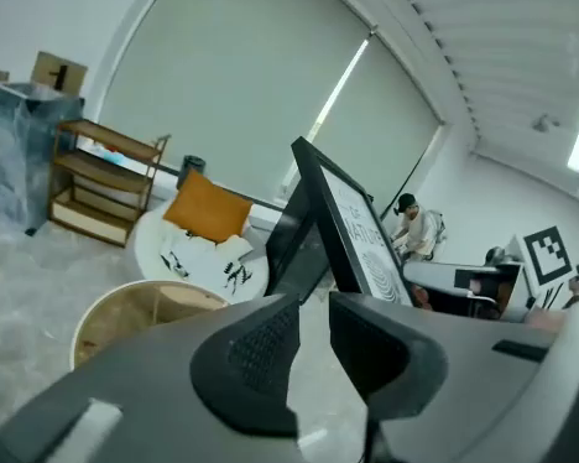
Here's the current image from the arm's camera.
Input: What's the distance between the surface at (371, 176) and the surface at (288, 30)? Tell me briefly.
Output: 1.80 m
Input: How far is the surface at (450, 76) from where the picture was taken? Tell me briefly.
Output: 1.26 m or so.
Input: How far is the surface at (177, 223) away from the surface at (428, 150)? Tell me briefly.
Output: Around 3.12 m, point to point.
